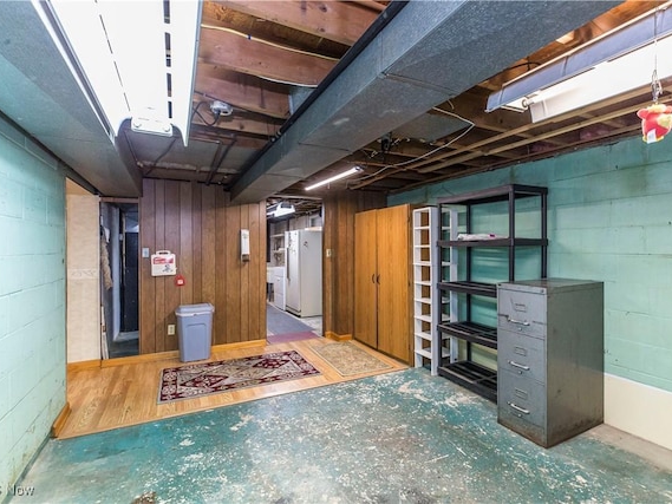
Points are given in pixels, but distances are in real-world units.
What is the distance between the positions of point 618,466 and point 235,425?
2729mm

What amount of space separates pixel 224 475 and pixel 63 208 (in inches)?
96.1

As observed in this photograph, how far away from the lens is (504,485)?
6.54 ft

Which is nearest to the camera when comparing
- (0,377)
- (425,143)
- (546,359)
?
(0,377)

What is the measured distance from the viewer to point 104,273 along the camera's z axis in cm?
417

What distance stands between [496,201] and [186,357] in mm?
4149

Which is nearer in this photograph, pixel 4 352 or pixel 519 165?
pixel 4 352

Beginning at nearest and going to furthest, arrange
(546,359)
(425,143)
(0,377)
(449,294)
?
(0,377)
(546,359)
(425,143)
(449,294)

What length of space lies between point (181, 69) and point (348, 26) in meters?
0.74

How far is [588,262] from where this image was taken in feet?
9.27

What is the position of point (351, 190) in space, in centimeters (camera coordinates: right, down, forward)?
(25, -98, 532)

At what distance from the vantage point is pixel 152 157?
11.4ft

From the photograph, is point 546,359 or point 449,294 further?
point 449,294

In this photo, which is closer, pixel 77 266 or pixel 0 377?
pixel 0 377

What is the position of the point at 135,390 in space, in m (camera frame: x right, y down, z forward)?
(-2.01, 1.39, 3.42)

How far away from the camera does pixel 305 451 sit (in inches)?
92.8

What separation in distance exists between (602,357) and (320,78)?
3056mm

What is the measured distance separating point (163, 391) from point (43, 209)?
6.46ft

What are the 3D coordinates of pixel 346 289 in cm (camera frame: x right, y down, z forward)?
(18, 61, 539)

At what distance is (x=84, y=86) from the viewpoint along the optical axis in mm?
1523

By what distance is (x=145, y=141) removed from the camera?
2.94 m

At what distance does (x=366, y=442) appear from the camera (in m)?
2.46

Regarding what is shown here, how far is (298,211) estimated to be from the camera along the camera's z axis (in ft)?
26.3
